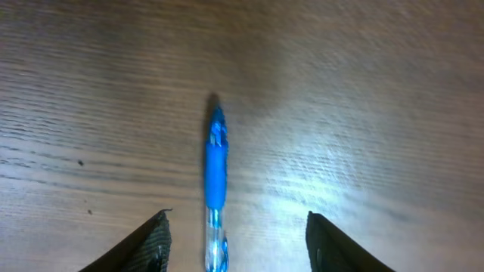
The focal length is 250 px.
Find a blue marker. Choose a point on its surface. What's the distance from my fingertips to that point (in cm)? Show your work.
Where the fingertips would meet: at (239, 225), depth ≈ 9.5 cm
Blue marker: at (217, 143), depth ≈ 12.1 cm
Ahead = object depth - fingertip depth = 12.1 - 9.5 = 2.6 cm
Right of the fingertips ≈ -1.1 cm
Down from the fingertips ≈ -3.1 cm
Straight-line distance = sqrt(ahead^2 + right^2 + down^2) = sqrt(2.6^2 + (-1.1)^2 + (-3.1)^2) = 4.2 cm
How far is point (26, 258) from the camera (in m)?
0.171
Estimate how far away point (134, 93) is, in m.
0.118
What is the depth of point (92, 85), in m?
0.116
